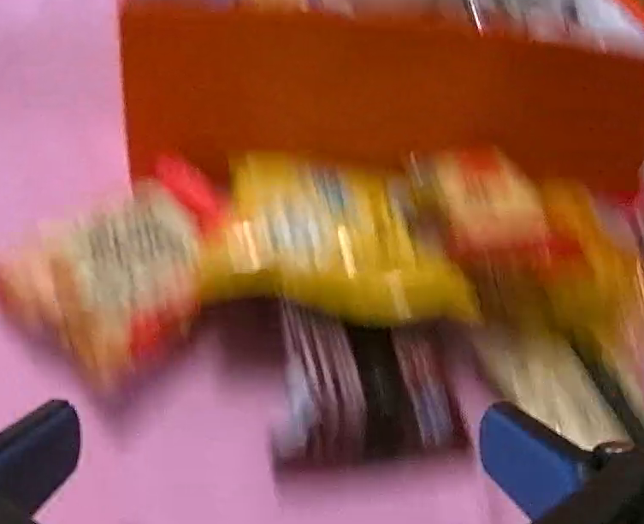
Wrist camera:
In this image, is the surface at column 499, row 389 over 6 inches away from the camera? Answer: Yes.
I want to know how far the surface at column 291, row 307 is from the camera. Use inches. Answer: 9.0 inches, roughly.
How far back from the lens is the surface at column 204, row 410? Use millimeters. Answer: Estimated at 226 millimeters.
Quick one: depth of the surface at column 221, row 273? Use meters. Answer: It's 0.209 meters away.
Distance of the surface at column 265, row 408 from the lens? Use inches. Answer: Its depth is about 9.1 inches.
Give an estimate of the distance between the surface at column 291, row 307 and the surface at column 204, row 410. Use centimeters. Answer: Estimated: 4.9 centimeters.
